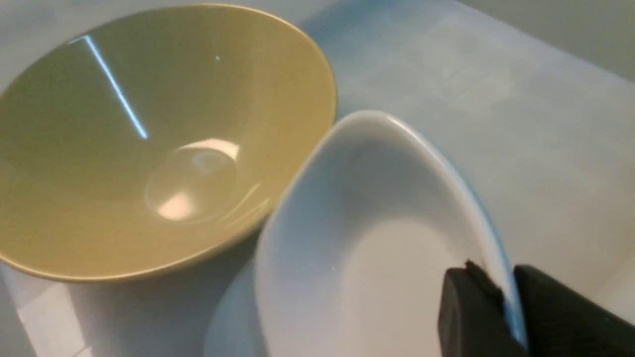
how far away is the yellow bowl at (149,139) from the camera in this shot approximately 340 millimetres
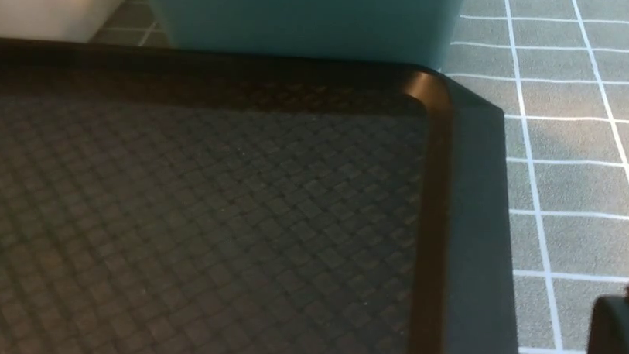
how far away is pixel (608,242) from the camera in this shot approximately 300 millimetres
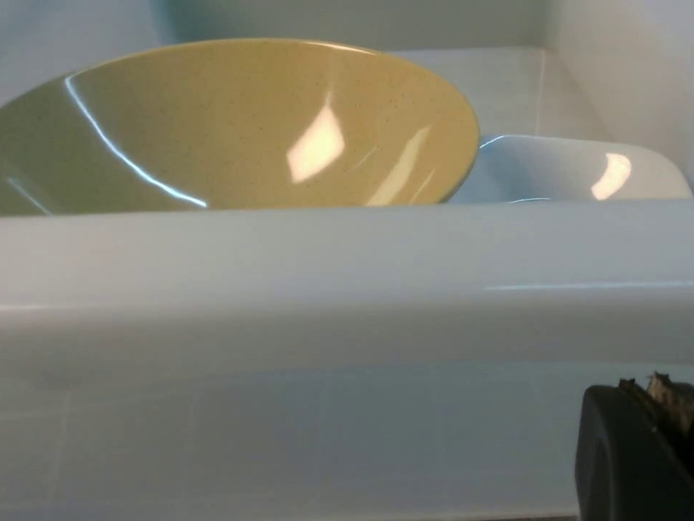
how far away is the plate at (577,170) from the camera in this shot approximately 368 millimetres
